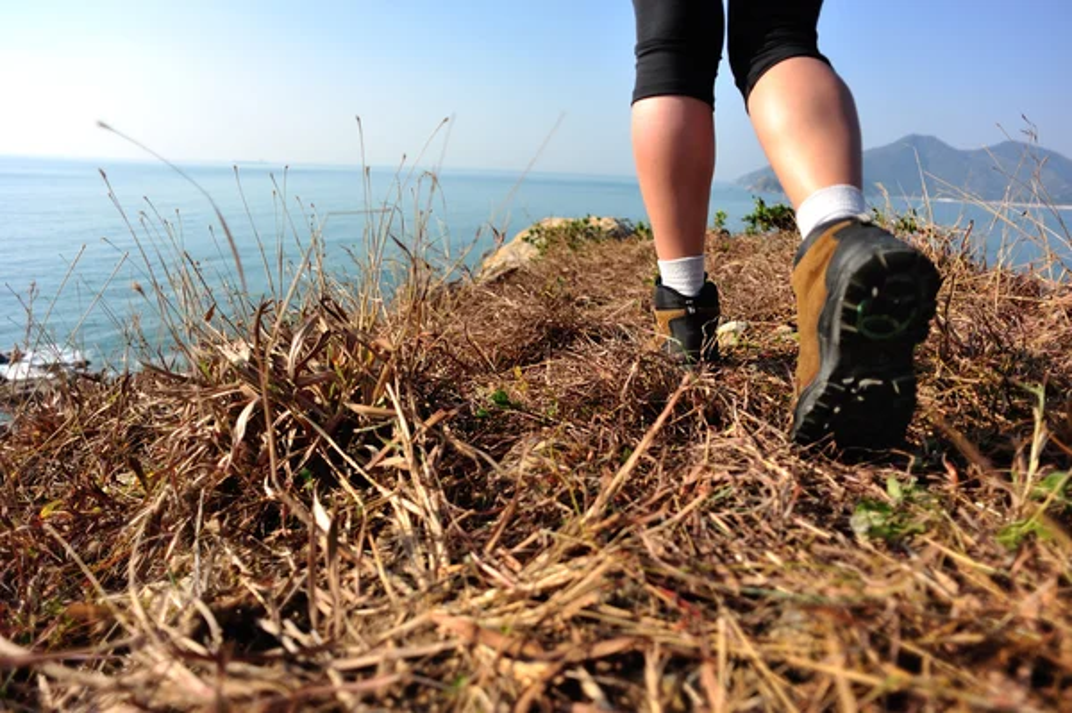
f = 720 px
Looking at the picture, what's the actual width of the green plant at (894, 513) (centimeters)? 8.1 centimetres.
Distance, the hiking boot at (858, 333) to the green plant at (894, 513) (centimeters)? 17.9 centimetres.
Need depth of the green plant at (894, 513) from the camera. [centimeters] 70.2 centimetres.
